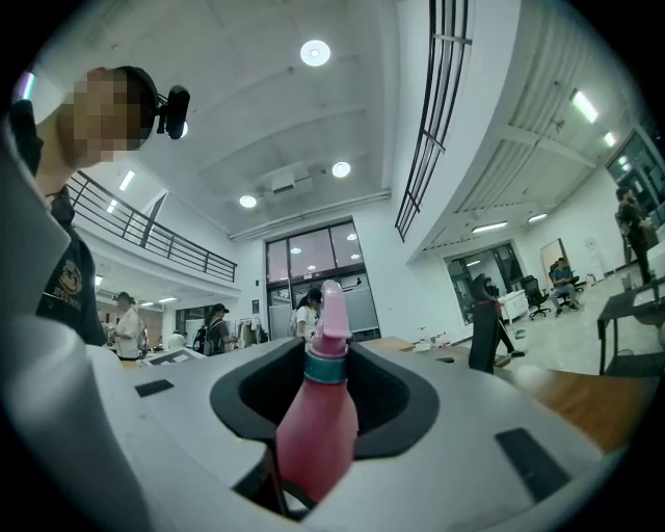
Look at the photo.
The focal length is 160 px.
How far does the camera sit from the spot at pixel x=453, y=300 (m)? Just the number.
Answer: 3.5
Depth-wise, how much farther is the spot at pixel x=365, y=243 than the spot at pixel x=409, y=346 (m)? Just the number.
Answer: 3.2
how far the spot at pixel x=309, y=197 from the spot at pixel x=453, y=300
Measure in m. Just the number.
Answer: 5.2
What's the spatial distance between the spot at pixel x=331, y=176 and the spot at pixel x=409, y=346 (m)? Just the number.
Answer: 4.6
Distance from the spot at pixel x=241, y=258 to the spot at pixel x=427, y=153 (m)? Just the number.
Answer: 5.9
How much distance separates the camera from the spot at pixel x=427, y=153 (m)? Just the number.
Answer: 2.1
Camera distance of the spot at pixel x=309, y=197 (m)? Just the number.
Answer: 4.8
